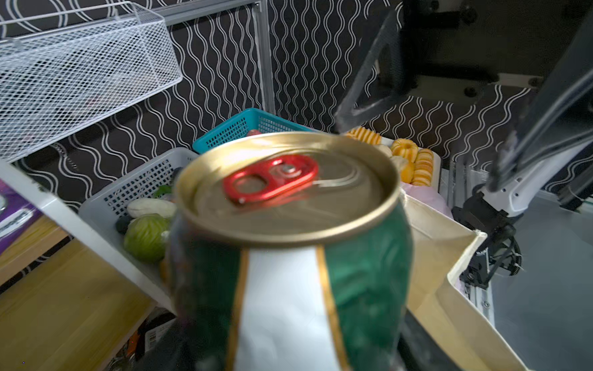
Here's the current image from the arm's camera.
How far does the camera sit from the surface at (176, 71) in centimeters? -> 44.4cm
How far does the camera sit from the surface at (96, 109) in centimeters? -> 35.2cm
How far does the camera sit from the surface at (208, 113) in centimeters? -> 72.7cm
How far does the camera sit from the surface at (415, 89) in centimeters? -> 17.1cm
